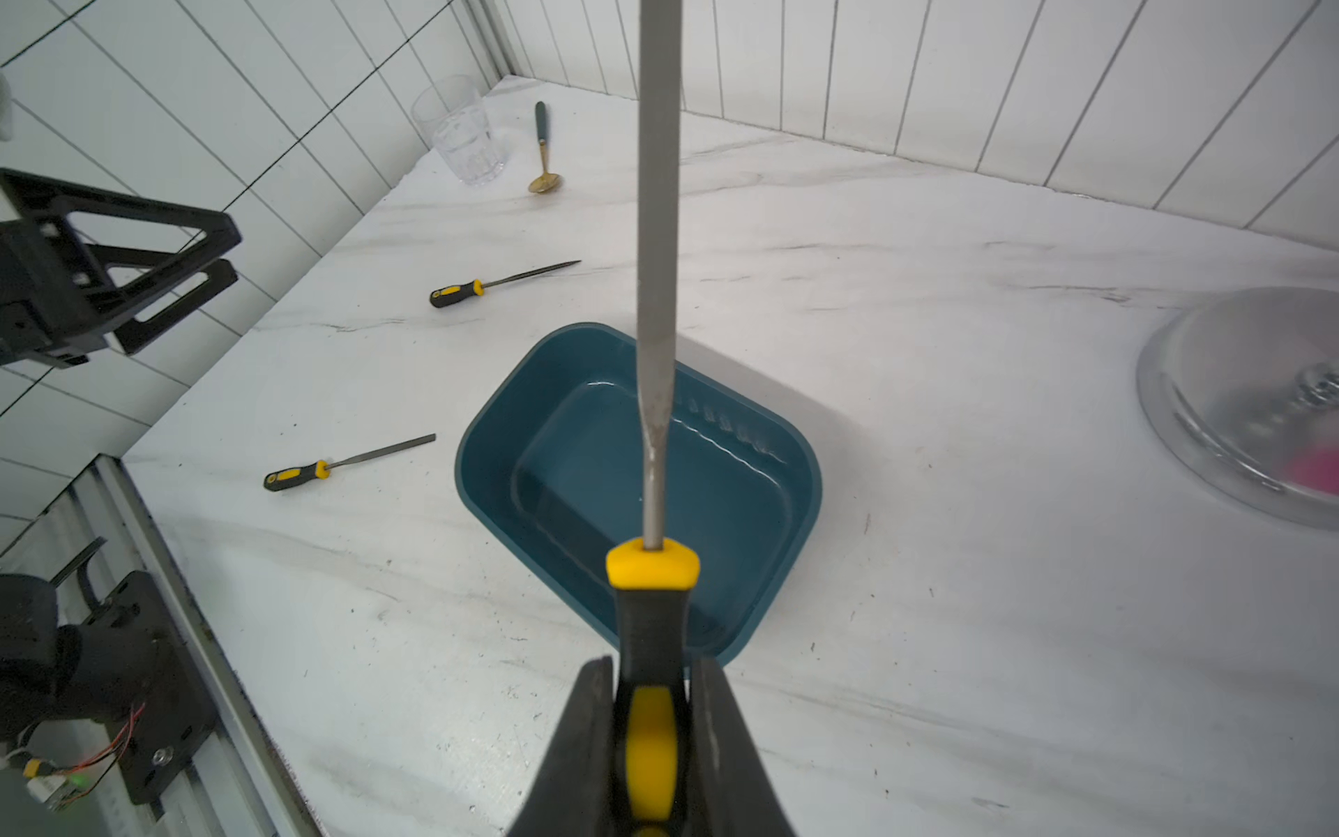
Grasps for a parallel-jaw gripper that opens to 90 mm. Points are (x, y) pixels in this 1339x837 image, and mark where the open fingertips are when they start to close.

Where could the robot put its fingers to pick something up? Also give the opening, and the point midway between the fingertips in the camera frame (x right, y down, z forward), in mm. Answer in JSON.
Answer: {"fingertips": [[312, 498], [317, 454]], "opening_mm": 47, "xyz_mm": [-332, 52, 460]}

